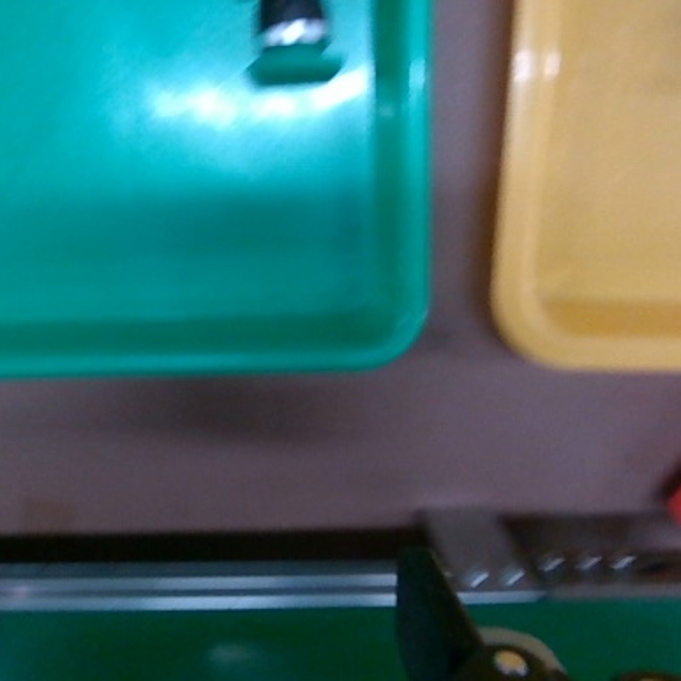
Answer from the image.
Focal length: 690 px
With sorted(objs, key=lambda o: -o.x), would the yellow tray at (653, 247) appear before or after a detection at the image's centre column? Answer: Before
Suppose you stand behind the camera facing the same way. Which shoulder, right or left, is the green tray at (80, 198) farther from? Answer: Right
